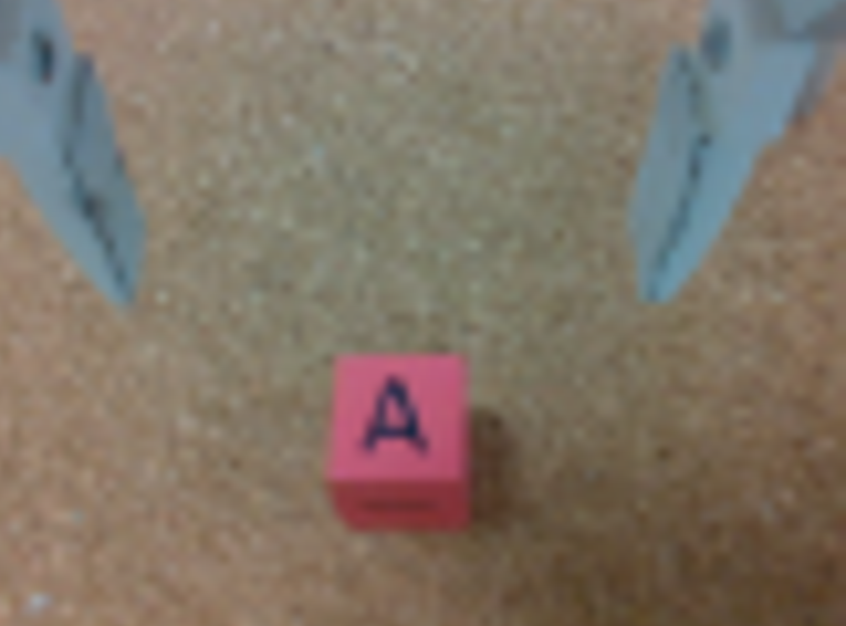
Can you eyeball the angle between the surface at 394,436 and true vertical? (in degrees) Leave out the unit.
88
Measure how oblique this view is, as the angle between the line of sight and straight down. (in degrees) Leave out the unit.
30
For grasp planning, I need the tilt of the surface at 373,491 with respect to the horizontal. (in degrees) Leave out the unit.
88
